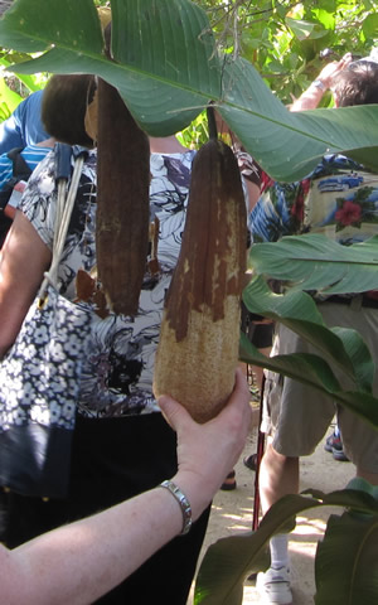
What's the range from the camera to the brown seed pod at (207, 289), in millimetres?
1271 millimetres.

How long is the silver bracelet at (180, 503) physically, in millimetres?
64 millimetres.

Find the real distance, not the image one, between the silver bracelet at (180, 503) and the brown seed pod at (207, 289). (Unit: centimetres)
30.4 centimetres.

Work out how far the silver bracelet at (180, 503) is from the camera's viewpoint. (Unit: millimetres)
1423 millimetres.

